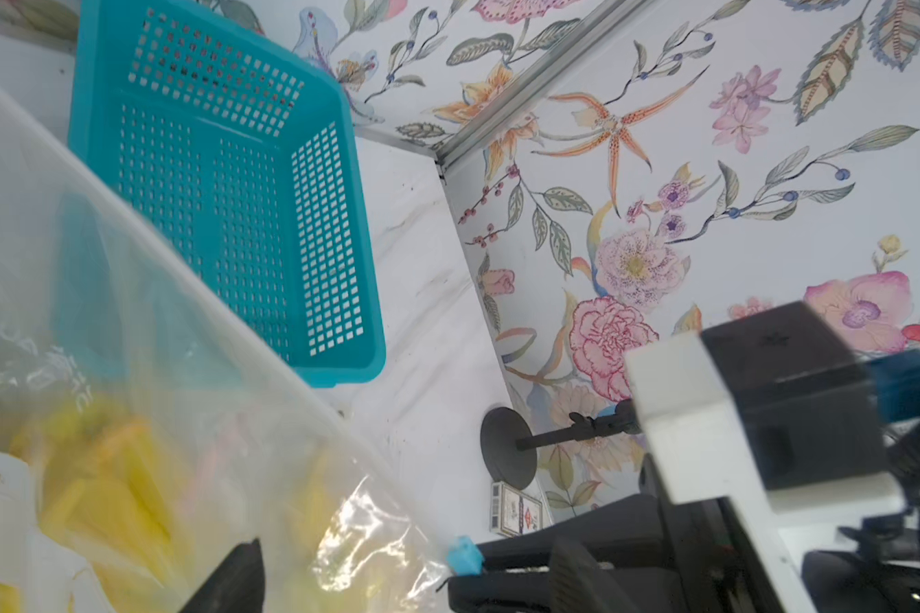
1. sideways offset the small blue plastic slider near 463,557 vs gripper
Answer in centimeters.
right 2.0
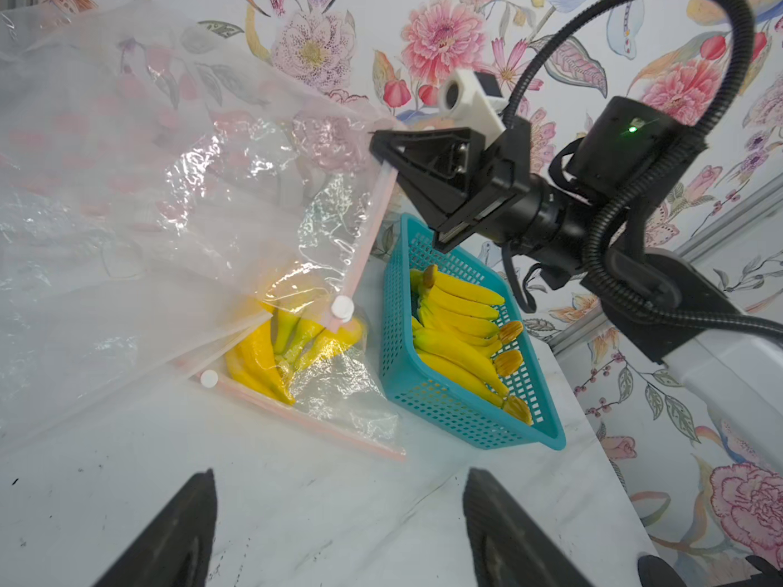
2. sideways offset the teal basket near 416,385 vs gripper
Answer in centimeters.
right 9.1
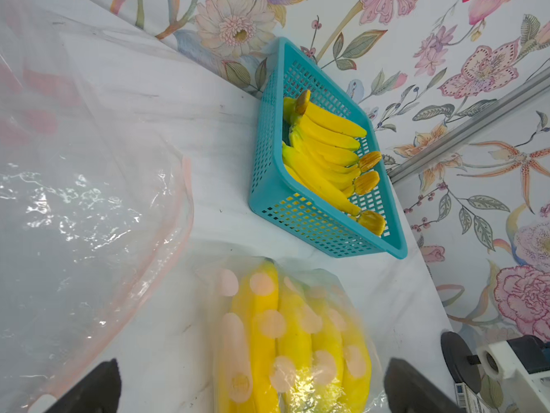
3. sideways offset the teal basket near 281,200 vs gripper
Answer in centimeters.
right 3.4
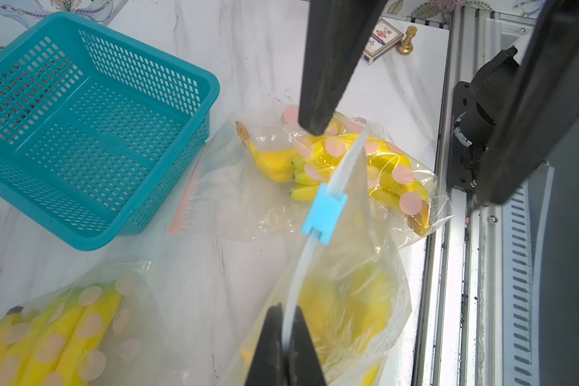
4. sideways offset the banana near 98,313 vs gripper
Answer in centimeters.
left 20.6
